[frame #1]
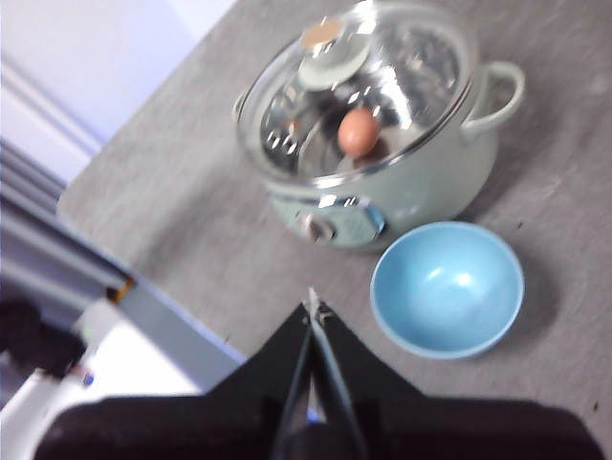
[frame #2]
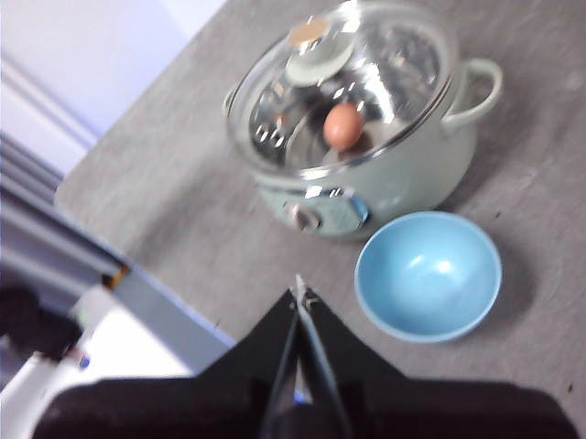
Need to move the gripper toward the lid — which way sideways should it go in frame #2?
right

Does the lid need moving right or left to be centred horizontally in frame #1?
left

